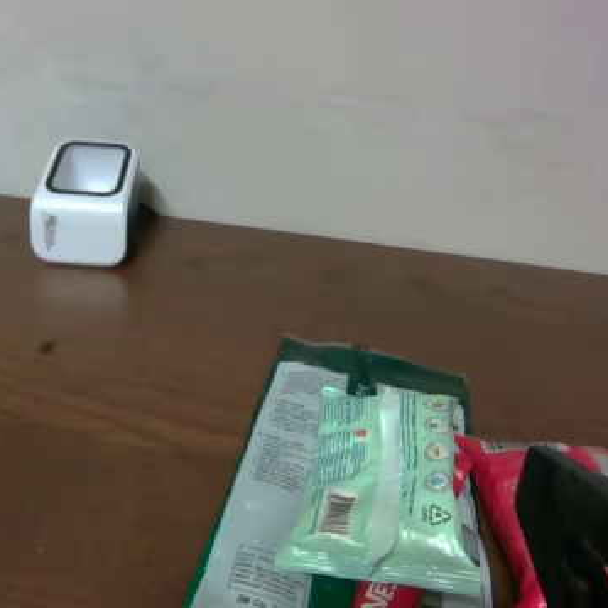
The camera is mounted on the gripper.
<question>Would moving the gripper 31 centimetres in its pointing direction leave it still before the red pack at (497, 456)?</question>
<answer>nope</answer>
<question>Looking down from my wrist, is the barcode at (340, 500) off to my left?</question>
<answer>nope</answer>
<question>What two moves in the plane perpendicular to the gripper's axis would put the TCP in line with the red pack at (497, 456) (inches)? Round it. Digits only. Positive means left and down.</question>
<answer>-6, 5</answer>
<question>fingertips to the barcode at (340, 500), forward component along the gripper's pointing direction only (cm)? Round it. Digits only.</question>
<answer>13</answer>
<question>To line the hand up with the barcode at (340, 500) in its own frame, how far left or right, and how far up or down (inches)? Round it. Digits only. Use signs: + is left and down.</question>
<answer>-2, 5</answer>
